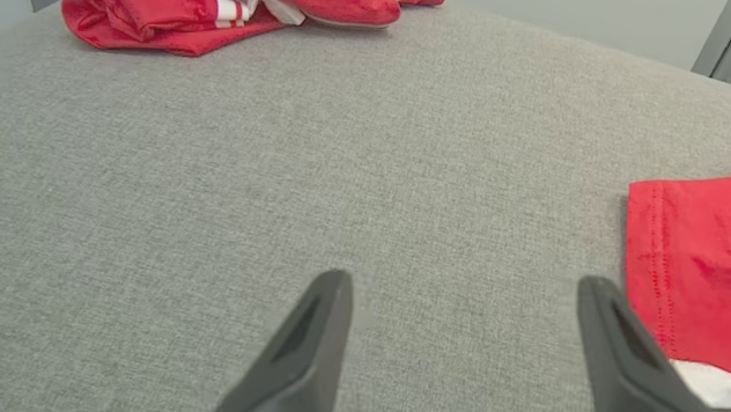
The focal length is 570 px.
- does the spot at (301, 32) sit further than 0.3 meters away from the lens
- Yep
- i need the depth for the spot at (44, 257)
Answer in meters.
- Approximately 0.236 meters
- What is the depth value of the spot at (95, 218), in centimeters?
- Approximately 25.3 centimeters
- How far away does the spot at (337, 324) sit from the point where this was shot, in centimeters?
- Approximately 9.3 centimeters
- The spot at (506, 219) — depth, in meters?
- Approximately 0.274 meters
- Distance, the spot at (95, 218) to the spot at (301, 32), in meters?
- Approximately 0.201 meters
